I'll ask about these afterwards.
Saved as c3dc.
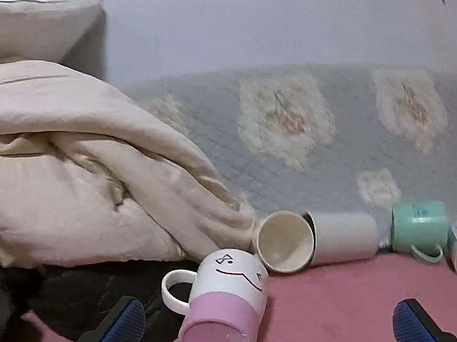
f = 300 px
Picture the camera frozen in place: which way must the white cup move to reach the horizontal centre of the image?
Left

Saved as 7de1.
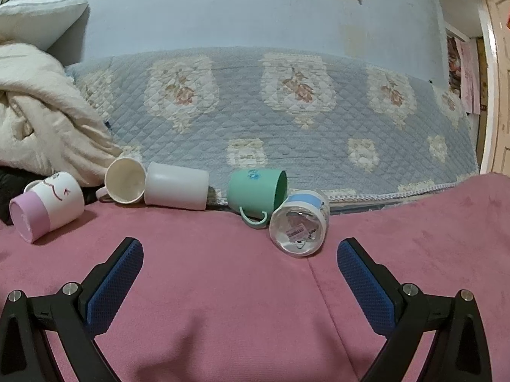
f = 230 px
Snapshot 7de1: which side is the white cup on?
Left

